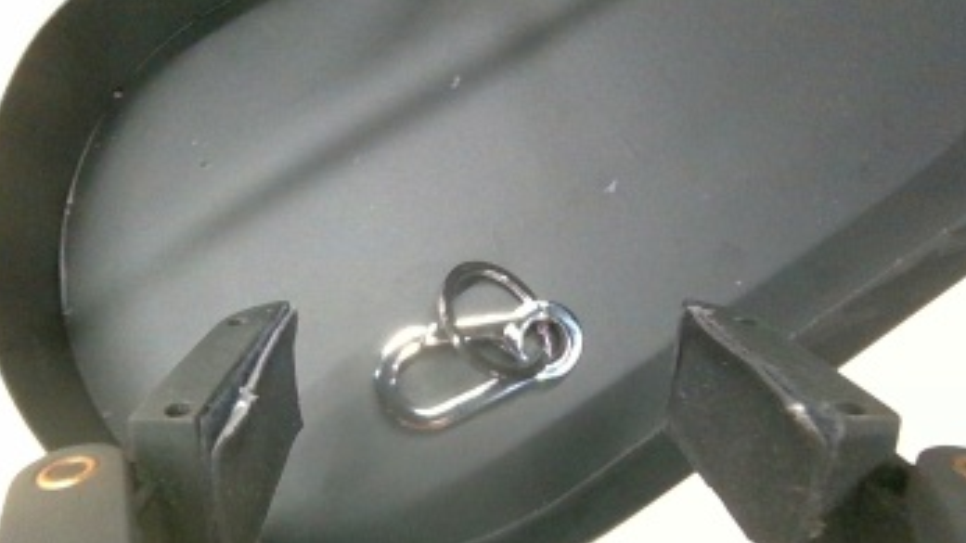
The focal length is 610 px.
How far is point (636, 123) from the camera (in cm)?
15.8
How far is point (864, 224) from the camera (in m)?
0.157
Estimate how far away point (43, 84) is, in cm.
12.6
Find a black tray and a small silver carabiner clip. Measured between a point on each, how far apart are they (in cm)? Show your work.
Black tray: at (666, 137), depth ~ 15.7 cm
Small silver carabiner clip: at (496, 341), depth ~ 14.5 cm
Difference in the image plane ~ 7.0 cm
Depth difference = 15.7 - 14.5 = 1.2 cm
Straight-line distance = sqrt(difference in the image plane**2 + depth difference**2) = sqrt(7.0**2 + 1.2**2) = 7.1 cm
